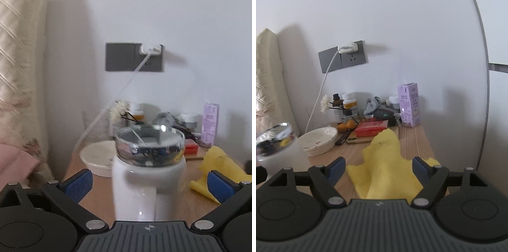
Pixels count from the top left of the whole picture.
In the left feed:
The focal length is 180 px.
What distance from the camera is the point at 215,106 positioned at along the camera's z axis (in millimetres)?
443

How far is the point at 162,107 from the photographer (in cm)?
57.2

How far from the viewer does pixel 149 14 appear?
1.605ft

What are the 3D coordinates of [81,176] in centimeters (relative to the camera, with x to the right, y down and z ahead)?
(-3.0, 3.3, 11.8)

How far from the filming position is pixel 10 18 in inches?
13.61

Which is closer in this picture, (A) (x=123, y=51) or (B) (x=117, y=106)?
(B) (x=117, y=106)

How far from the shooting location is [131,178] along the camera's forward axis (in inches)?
6.86

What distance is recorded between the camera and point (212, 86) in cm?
56.0

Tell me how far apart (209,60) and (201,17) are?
149 mm

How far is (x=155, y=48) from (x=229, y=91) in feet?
1.034

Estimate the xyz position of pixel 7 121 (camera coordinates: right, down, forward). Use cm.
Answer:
(-30.6, -1.3, 40.2)

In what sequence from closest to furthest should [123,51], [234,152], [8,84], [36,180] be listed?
[8,84], [36,180], [123,51], [234,152]

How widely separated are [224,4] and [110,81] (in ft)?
1.601

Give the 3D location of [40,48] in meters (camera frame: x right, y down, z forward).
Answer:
(-0.250, -0.218, 0.452)

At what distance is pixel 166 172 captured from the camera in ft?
0.563

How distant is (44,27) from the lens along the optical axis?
45.4 centimetres

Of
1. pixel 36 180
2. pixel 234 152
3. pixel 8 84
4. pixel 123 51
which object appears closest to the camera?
pixel 8 84

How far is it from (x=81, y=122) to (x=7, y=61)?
11.52 inches

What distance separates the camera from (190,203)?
262mm

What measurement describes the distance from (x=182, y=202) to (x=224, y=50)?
0.521 meters

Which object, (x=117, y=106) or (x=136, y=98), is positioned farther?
(x=136, y=98)

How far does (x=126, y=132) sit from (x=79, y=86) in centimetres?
38.3

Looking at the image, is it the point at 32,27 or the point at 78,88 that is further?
the point at 78,88
